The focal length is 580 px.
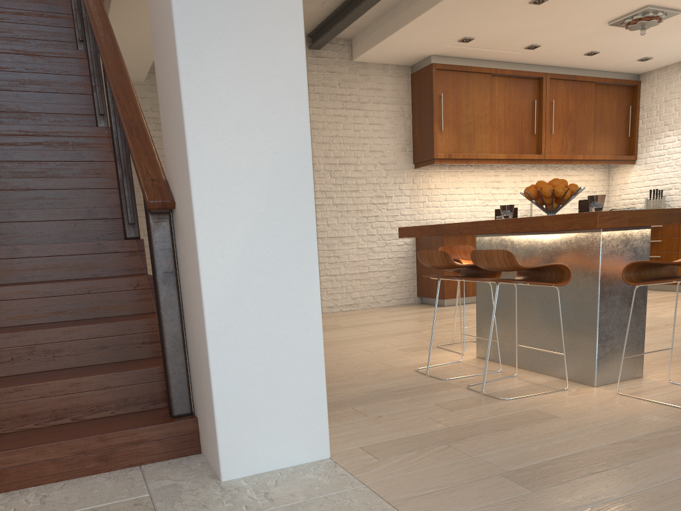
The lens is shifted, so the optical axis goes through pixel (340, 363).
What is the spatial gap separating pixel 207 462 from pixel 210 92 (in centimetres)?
138

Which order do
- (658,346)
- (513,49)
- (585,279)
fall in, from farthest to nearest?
(513,49), (658,346), (585,279)

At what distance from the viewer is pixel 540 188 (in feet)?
11.1

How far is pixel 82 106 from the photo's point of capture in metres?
4.02

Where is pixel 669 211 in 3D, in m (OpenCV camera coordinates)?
(1.52, -0.70, 2.68)

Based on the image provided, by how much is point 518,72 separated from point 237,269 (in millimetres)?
6345

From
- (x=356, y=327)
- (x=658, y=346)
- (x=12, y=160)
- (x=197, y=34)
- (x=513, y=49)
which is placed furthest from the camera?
(x=513, y=49)

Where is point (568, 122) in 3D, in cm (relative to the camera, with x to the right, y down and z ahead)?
(292, -309, 744)

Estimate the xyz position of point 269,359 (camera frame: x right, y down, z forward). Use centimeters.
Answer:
(-26, -1, 216)

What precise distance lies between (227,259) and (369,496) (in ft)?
3.14

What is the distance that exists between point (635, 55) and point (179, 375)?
23.6 ft

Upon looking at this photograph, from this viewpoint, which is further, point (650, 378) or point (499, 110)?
point (499, 110)

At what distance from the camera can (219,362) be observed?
2082mm

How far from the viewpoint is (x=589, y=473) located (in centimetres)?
206

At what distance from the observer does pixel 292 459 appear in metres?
2.27

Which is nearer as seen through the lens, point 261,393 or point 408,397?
point 261,393

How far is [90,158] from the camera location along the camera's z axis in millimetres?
3655

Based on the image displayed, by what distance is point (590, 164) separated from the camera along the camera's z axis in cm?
770

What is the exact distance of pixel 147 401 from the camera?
102 inches

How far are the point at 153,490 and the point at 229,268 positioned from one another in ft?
2.80

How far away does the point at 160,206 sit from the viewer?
7.27ft

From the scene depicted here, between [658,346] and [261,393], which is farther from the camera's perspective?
[658,346]

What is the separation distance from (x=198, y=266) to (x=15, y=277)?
149cm
